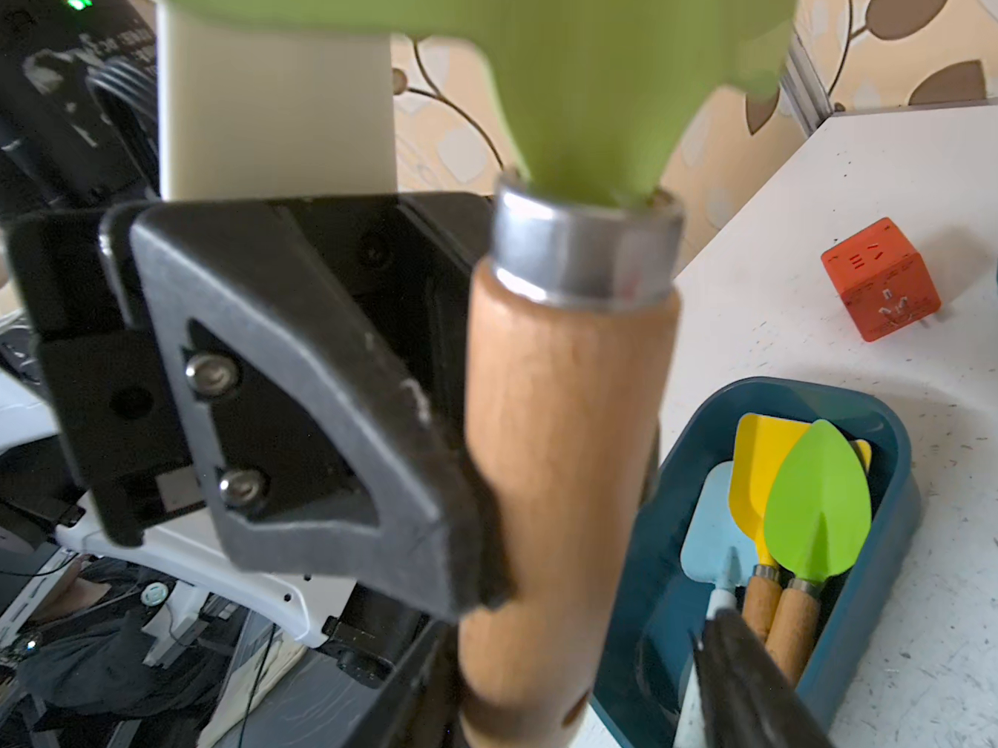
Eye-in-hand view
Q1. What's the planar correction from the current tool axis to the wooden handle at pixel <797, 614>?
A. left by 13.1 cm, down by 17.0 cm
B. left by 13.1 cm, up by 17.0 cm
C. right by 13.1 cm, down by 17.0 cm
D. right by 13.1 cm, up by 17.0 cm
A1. C

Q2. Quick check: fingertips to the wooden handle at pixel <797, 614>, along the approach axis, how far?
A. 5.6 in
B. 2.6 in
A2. A

